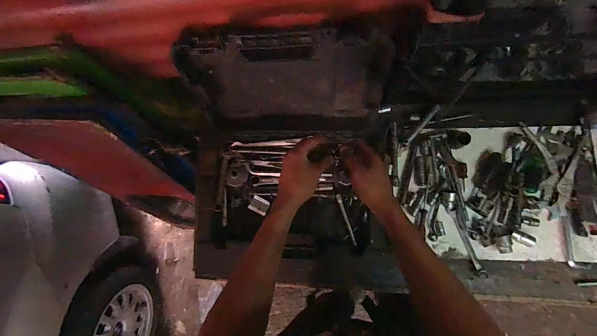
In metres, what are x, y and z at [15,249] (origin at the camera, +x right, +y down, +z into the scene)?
(-0.903, 0.260, 0.907)

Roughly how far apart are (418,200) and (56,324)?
4.053 ft

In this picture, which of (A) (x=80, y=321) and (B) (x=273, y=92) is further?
(A) (x=80, y=321)

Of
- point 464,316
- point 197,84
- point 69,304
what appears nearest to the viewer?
point 464,316

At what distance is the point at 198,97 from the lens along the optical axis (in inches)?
27.27

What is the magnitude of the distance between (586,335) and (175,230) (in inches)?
76.84

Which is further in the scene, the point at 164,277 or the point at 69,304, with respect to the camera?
the point at 164,277

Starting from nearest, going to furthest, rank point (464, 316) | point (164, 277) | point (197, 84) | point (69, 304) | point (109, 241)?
point (464, 316) → point (197, 84) → point (69, 304) → point (109, 241) → point (164, 277)

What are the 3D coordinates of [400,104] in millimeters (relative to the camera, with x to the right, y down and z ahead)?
(298, -185, 827)

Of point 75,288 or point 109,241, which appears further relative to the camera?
point 109,241

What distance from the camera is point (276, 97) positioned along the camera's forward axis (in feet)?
2.41

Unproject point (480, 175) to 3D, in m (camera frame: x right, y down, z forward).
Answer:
(0.496, 0.020, 0.775)

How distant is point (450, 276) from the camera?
1.349 ft

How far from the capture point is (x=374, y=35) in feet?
1.91

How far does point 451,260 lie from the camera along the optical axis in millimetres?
742

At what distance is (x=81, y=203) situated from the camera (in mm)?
1110

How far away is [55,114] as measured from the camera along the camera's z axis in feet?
2.60

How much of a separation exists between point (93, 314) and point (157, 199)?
486 mm

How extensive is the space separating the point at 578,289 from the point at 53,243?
1590mm

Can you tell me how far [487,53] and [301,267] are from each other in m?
0.75

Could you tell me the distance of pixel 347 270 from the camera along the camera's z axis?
0.75 m

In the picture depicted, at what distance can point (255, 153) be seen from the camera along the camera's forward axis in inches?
31.48

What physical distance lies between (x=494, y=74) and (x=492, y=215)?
1.242ft
